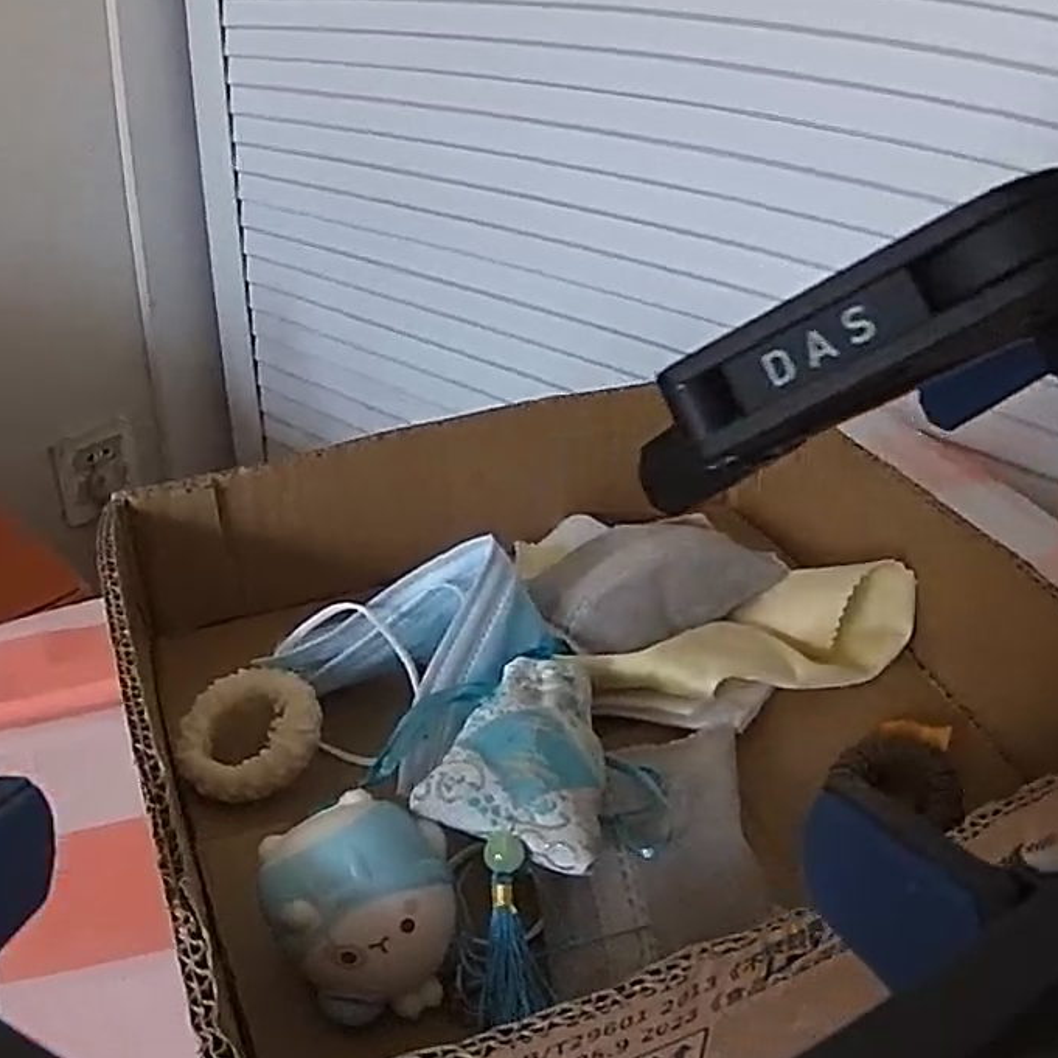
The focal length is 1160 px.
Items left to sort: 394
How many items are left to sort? 394 items
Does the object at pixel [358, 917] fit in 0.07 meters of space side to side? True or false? true
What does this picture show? An open cardboard box holds a face mask, scrunchies, cloths, a tasselled sachet, grey pouches and a small animal figure, with parts of a gripper around it.
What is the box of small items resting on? A pink and white striped surface.
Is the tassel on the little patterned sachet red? No, the tassel is blue.
